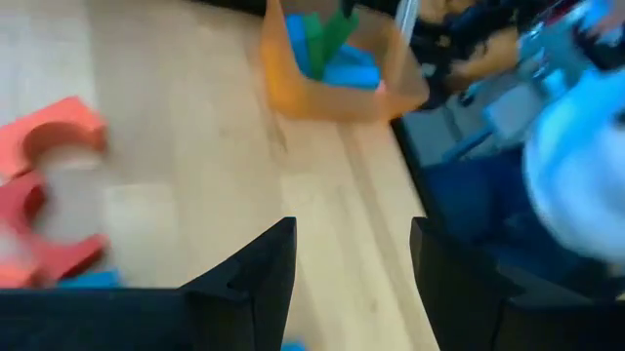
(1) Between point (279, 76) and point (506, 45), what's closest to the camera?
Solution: point (279, 76)
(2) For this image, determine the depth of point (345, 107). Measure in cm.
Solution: 34.8
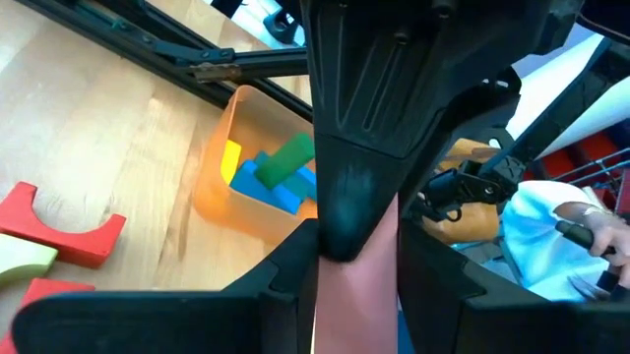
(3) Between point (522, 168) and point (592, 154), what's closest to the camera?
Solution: point (522, 168)
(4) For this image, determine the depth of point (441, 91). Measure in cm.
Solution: 7.7
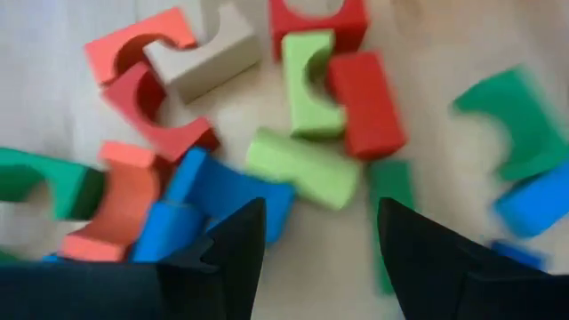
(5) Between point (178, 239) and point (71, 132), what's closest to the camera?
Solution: point (178, 239)
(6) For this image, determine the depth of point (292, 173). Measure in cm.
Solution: 15.4
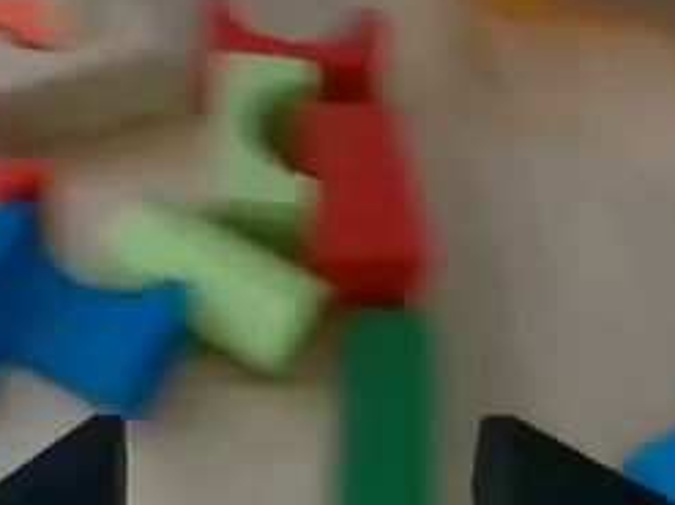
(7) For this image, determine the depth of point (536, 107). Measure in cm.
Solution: 33.9
